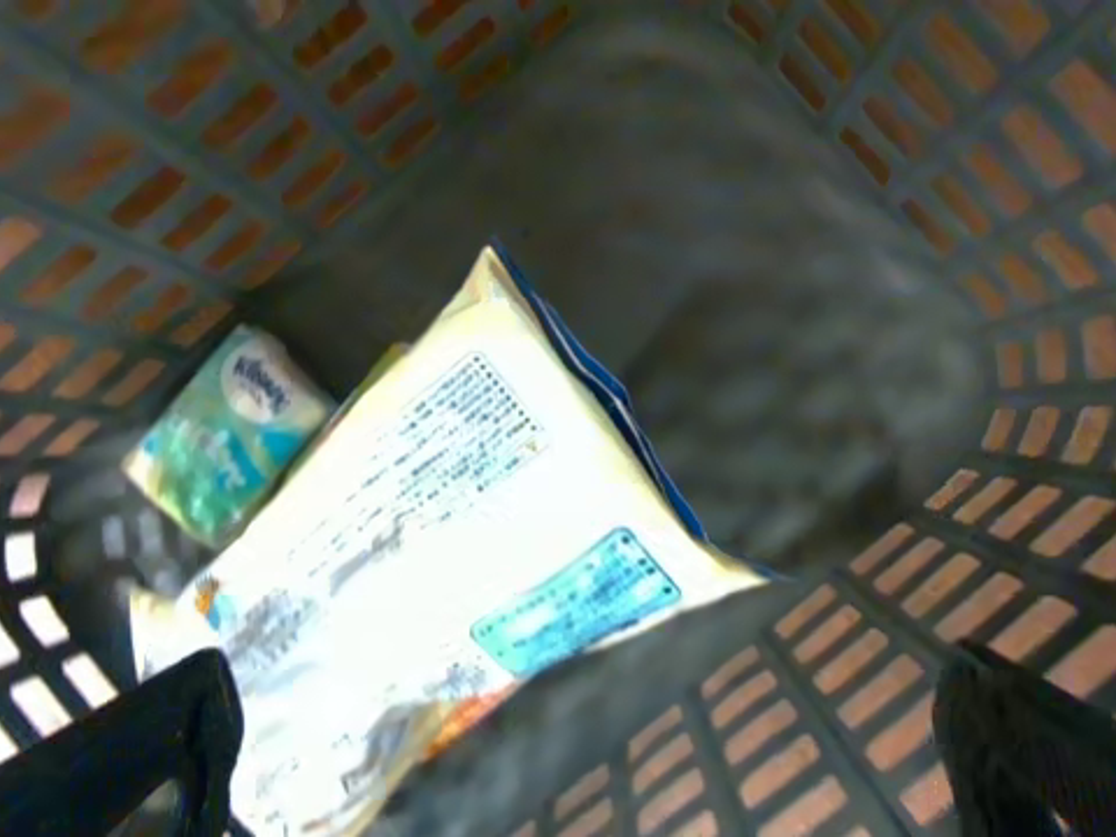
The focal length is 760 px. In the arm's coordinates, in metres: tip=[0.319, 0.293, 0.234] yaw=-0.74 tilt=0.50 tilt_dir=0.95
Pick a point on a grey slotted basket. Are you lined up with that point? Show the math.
Grey slotted basket: at (149, 170)
Where the gripper would land: (616, 551)
Error right in the picture ≈ -0.135 m
Error up in the picture ≈ 0.108 m
Picture right, in the arm's axes = (cos(yaw), sin(yaw)) = (cos(-0.74), sin(-0.74)) = (0.738, -0.674)
Picture up, in the arm's axes = (-sin(yaw), cos(yaw)) = (0.674, 0.738)
Move = error right · picture right + error up · picture up = -0.135 · (0.738, -0.674) + 0.108 · (0.674, 0.738) = (-0.027, 0.171) m
New position = tip + move = (0.319, 0.293) + (-0.027, 0.171) = (0.292, 0.464) m
Distance to move = √((-0.027)² + 0.171²) = 0.173 m
Lined up (within 0.02 m)? 0.173 ≥ 0.02, so no
